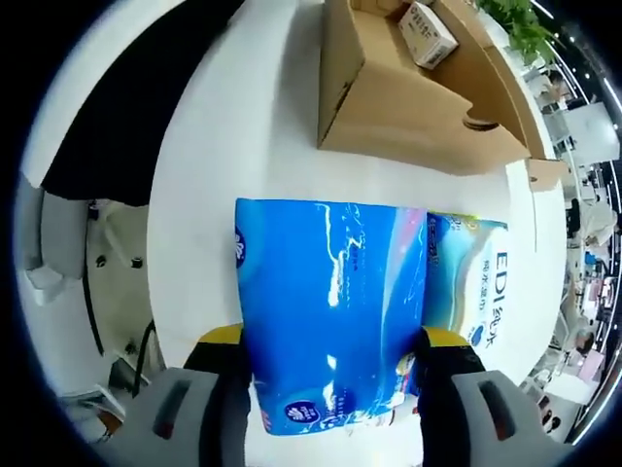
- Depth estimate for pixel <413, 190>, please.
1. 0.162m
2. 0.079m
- 1
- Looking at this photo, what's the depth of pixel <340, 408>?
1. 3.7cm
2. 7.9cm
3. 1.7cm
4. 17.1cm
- 2
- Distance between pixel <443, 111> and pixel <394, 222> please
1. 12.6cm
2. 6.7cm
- 2
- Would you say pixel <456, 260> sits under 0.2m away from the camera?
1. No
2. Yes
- 2
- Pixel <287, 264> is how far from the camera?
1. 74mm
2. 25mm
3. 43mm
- 1
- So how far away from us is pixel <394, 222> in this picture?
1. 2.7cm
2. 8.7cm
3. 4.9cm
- 2
